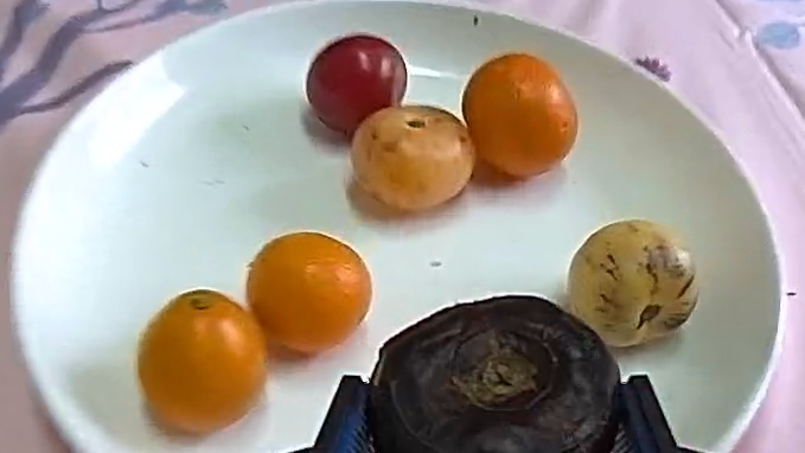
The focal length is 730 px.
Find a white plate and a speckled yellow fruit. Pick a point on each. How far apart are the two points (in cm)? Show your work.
White plate: at (203, 157), depth ≈ 27.0 cm
Speckled yellow fruit: at (631, 274), depth ≈ 21.2 cm
Offset in the image plane ≈ 15.9 cm
Depth offset = 27.0 - 21.2 = 5.8 cm
Straight-line distance = √(offset in the image plane² + depth offset²) = √(15.9² + 5.8²) = 16.9 cm
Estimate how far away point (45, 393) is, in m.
0.162
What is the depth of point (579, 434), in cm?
10.9
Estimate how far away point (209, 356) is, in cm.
17.6
